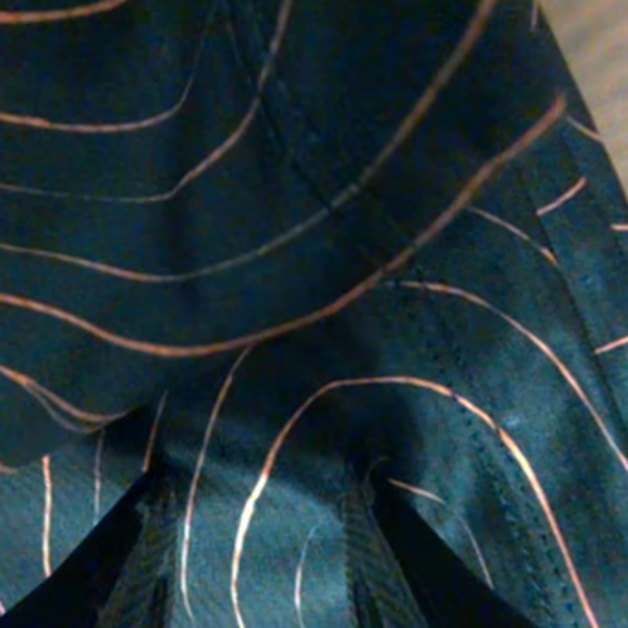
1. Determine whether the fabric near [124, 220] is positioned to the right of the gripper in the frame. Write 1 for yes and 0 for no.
0
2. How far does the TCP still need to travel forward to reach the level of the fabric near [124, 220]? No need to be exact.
around 1 centimeter
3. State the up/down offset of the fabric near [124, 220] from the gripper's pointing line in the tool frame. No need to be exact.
up 5 centimeters
